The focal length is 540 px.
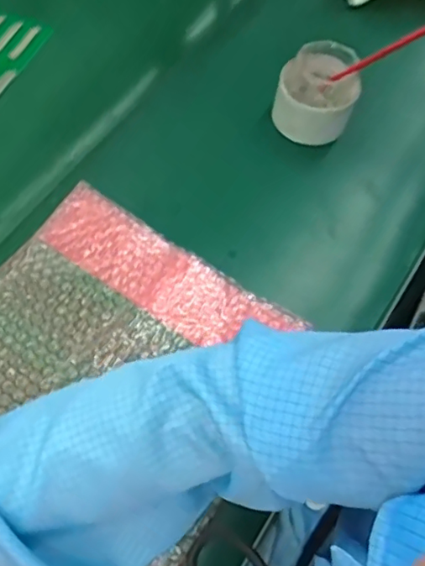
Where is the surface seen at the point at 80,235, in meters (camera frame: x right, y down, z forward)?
(-0.127, -0.045, 0.511)

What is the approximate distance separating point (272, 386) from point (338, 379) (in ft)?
0.106

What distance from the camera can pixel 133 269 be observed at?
0.501 metres

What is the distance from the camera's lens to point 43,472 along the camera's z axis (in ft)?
0.947

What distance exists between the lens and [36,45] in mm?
687

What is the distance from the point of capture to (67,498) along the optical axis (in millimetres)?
297

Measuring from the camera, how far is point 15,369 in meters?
0.442

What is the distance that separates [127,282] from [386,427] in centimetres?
30.0

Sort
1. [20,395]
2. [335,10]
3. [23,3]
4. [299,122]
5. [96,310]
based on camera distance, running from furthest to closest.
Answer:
[23,3] > [335,10] > [299,122] > [96,310] > [20,395]

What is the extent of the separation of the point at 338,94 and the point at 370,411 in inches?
18.53

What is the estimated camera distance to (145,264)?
50.5cm

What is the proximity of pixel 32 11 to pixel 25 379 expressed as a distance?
0.950 m

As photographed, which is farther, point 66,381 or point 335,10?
point 335,10

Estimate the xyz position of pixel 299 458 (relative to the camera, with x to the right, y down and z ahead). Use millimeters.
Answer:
(40, 83, 256)

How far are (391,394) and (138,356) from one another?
0.257 metres

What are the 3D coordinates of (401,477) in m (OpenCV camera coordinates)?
(0.082, 0.086, 0.242)

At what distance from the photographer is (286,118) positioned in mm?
603

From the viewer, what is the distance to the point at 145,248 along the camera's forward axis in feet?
1.679

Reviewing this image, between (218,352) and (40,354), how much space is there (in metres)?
0.209

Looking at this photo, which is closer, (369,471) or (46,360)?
(369,471)

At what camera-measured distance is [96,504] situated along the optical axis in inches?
12.08

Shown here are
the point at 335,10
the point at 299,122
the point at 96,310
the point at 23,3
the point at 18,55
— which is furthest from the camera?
the point at 23,3

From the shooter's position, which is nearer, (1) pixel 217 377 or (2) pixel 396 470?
(2) pixel 396 470
